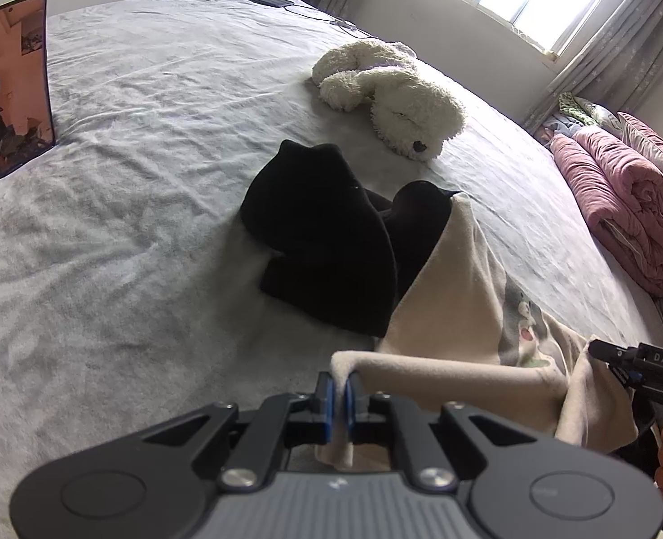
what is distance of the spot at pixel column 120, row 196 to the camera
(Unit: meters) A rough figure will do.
about 0.21 meters
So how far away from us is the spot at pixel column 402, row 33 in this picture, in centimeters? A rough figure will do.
about 191 centimeters
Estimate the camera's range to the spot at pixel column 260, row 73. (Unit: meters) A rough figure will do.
about 0.44 meters
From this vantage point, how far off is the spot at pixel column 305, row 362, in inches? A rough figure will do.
about 8 inches
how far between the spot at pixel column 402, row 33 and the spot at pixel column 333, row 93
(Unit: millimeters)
about 2131 millimeters
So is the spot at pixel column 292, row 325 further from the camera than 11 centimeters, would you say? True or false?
true
